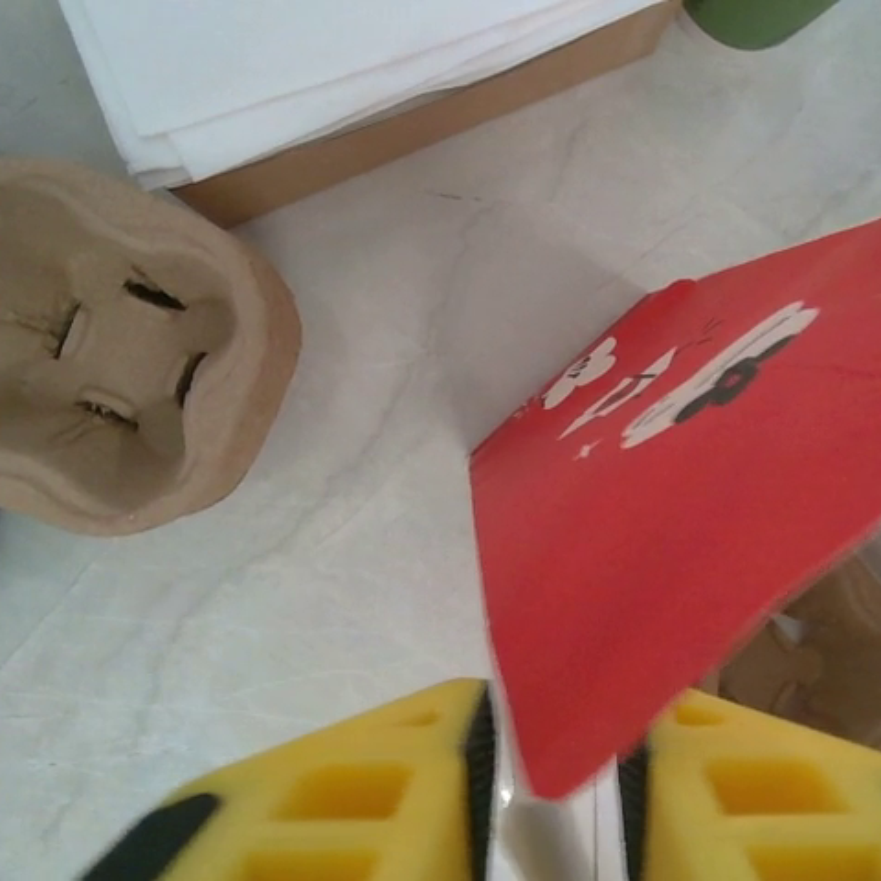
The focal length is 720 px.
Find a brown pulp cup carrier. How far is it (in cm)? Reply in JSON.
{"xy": [138, 334], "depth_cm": 25.4}
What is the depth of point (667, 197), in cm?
32.4
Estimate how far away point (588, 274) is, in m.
0.322
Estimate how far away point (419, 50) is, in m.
0.248
